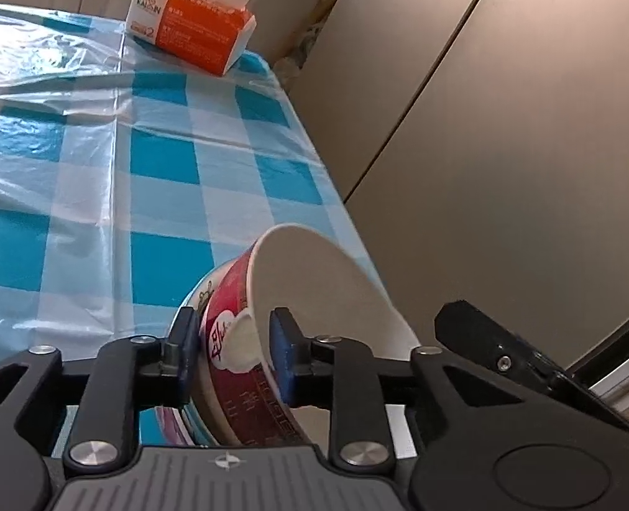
Operator: The tall fridge near (569,81): how much farther than the tissue pack near (194,22)?
Robot: 9.0 cm.
Operator: Please tell me whether pixel (110,275) or pixel (163,91) is farther from the camera.
Robot: Pixel (163,91).
Operator: Could you check which is nearer to the camera, pixel (290,44) or pixel (119,288)?
Robot: Pixel (119,288).
Operator: Tell me how far it is between the tall fridge near (569,81) and the tissue pack near (194,22).
Robot: 46.3 cm.
Operator: Which is the far one, the table near (28,150) or pixel (195,37)?
Robot: Pixel (195,37).
Operator: How far does the camera sit from pixel (107,46)?
Robot: 39.1 cm.
